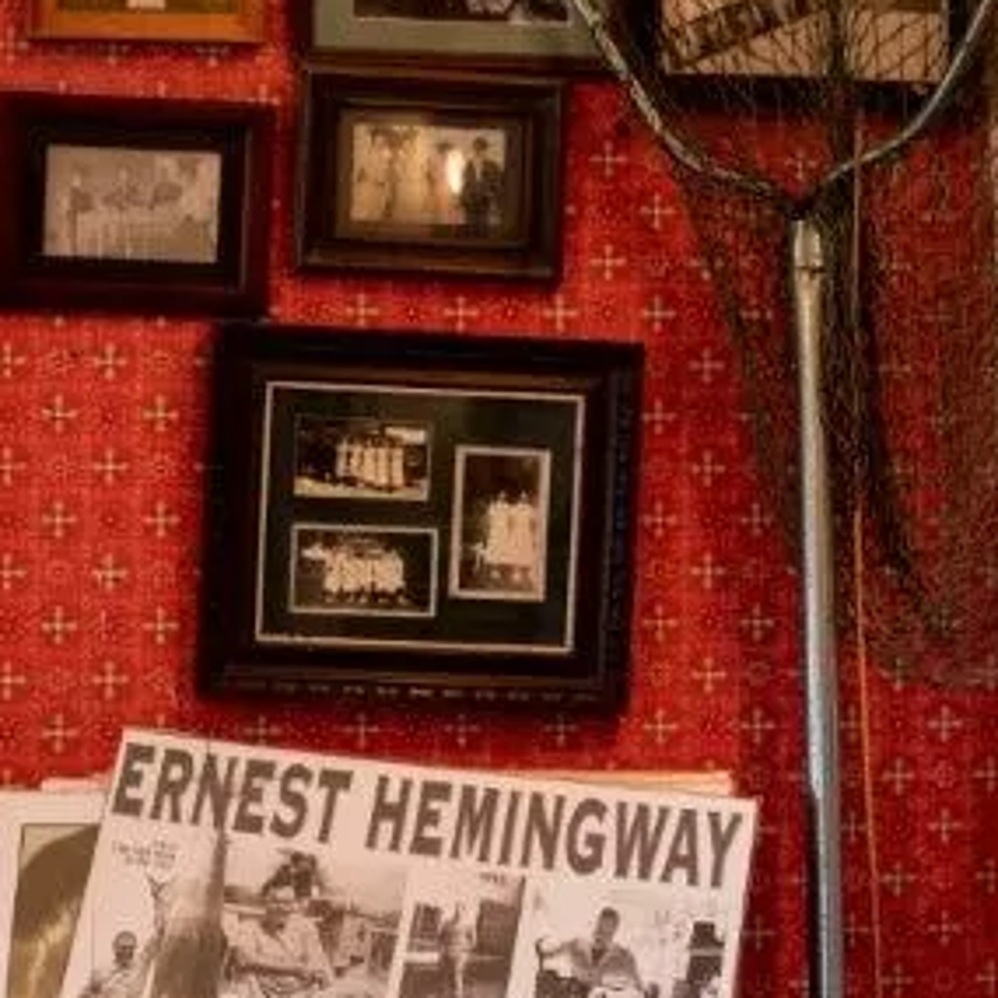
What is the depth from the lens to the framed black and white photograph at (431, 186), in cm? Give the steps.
Edges: (300, 172), (563, 172)
Actual span parallel to the image plane ≈ 28.9 cm
Span in pixels = 563 - 300 = 263 px
Focal length ≈ 2040 px
Distance from the camera = focal length × actual span / span in pixels = 2040 × 28.9 / 263 = 224.2 cm
